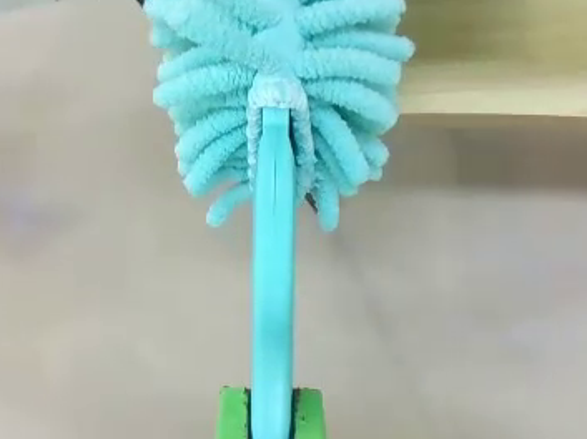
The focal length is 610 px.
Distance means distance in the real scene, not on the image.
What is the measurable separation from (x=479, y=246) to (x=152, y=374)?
24.6cm

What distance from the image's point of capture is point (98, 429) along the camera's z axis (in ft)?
1.414

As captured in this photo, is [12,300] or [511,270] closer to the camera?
[511,270]

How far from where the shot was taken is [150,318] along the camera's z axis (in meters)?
0.433

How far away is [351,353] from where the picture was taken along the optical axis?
1.246 ft

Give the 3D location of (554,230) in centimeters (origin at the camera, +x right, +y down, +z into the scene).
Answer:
(16.1, 0.5, 35.1)

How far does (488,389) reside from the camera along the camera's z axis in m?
0.346

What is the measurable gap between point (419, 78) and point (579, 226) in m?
0.178

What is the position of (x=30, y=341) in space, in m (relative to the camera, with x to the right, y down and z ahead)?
(-0.220, 0.102, 0.469)

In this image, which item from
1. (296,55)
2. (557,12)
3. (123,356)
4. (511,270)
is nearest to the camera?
(296,55)

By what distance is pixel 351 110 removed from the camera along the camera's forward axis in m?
0.141

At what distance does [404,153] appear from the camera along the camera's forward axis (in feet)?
1.291

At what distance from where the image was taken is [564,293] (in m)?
0.342

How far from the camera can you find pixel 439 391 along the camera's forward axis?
14.00 inches

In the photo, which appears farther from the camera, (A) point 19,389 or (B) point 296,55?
(A) point 19,389

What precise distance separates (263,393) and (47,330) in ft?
1.308

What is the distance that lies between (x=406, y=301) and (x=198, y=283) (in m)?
0.148

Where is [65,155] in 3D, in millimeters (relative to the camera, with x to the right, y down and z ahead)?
(-194, -57, 492)

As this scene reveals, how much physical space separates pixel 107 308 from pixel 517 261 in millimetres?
299

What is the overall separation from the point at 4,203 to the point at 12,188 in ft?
0.053

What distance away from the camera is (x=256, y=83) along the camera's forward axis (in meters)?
0.132

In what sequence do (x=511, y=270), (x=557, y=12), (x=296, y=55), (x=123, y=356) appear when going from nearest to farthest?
1. (x=296, y=55)
2. (x=557, y=12)
3. (x=511, y=270)
4. (x=123, y=356)

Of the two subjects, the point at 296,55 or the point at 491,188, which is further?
the point at 491,188
